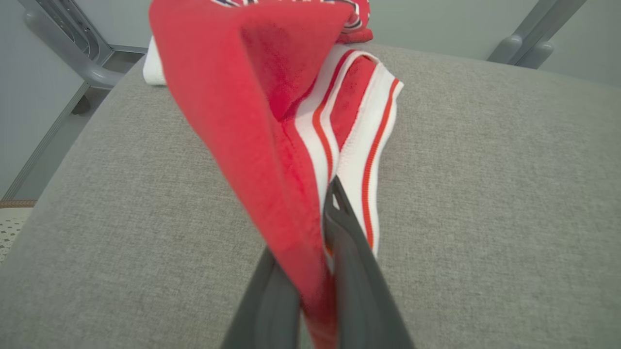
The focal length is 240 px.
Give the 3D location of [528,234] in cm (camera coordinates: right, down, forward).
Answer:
(12.4, 3.9, 13.0)

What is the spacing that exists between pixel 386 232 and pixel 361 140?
5.3 cm

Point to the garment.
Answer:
[252,97]

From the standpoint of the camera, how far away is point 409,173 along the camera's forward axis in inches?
5.78

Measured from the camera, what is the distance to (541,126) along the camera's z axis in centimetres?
17.0

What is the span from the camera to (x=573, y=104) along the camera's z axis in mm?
187

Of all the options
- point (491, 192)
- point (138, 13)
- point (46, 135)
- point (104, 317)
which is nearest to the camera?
point (104, 317)

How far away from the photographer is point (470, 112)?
17.4 cm

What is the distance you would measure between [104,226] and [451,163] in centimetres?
21.6

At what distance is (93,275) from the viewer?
123 millimetres

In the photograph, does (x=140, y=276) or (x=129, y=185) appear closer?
(x=140, y=276)

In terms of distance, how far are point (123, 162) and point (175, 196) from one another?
0.051 m

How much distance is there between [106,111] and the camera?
0.601ft

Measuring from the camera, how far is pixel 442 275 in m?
0.120

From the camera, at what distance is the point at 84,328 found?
112 mm

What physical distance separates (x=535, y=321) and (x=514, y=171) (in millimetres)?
86

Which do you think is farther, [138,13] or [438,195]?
[138,13]

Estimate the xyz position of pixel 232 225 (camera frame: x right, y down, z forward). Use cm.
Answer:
(-4.3, 3.3, 13.3)
